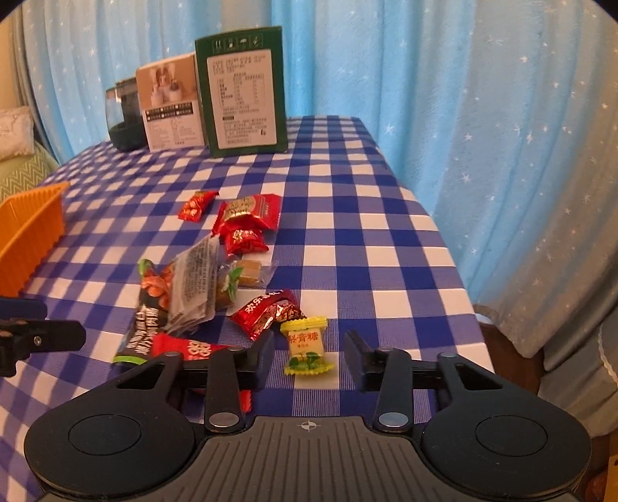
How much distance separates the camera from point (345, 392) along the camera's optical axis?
0.164 m

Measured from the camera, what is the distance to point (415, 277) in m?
0.232

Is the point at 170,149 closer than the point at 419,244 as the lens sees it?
No

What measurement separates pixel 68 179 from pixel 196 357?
591 millimetres

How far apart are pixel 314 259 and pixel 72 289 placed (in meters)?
0.254

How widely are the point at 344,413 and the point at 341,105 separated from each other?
657 millimetres

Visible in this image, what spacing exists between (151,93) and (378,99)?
497 mm

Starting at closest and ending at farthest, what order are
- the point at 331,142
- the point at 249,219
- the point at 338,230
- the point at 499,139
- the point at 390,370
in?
the point at 390,370
the point at 249,219
the point at 338,230
the point at 331,142
the point at 499,139

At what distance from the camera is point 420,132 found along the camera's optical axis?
623 mm

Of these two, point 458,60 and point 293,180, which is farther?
point 458,60

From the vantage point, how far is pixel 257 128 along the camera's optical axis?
1.294 feet

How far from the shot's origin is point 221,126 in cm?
38.9

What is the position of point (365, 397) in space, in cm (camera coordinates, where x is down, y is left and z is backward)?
(7.9, -3.4, -16.1)

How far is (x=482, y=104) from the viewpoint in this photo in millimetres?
499

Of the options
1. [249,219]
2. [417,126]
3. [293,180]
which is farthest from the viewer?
[417,126]

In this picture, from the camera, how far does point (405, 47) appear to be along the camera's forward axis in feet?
1.676

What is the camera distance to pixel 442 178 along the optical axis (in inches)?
26.69

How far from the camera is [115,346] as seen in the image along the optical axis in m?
0.184

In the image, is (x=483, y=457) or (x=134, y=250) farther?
(x=134, y=250)

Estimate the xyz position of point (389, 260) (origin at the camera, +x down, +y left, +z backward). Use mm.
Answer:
(-6, -71, -248)

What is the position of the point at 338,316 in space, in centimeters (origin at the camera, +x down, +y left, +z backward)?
(3.5, -2.1, -20.6)

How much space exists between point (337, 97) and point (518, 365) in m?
1.167

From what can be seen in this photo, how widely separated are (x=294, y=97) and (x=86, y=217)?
1.832 ft
